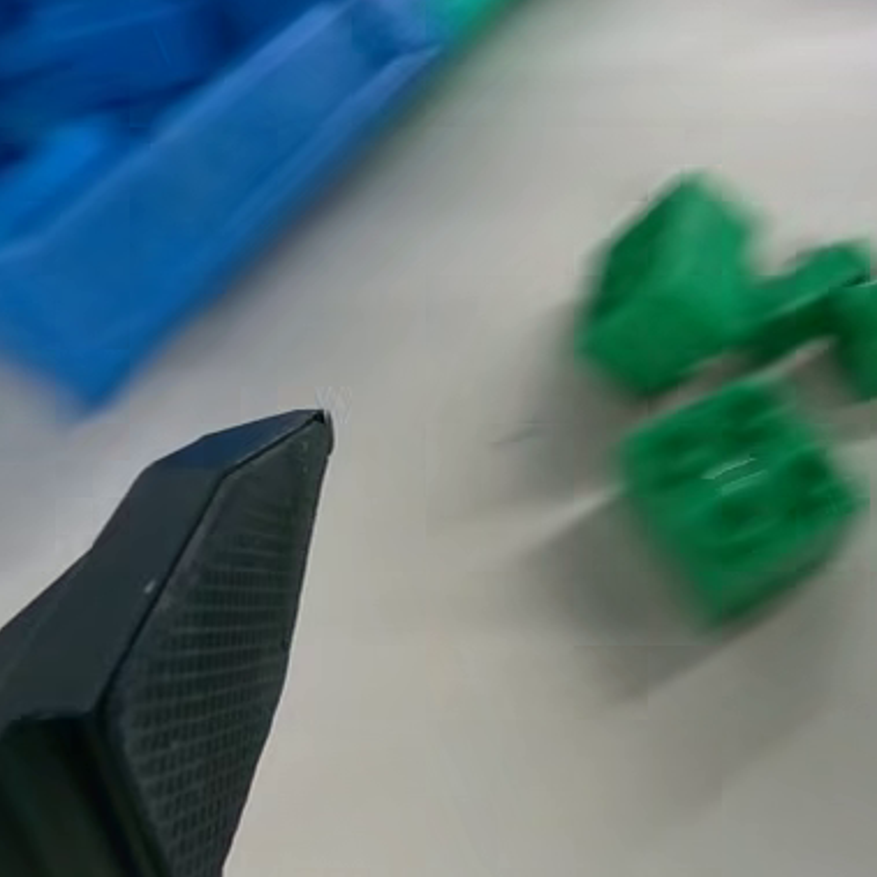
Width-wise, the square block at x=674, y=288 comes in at 42 millimeters.
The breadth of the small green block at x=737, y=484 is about 32 millimeters.
